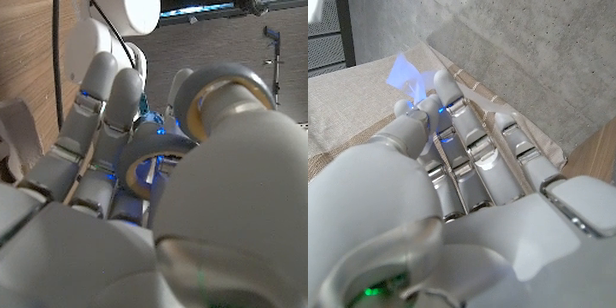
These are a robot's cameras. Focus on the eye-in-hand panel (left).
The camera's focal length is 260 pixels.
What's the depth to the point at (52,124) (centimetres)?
48 cm
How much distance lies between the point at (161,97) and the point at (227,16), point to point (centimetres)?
74 cm
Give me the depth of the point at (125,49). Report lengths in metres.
0.32 m
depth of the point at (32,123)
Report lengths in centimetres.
37 cm
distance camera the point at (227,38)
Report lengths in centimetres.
195 cm
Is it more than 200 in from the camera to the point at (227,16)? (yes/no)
no
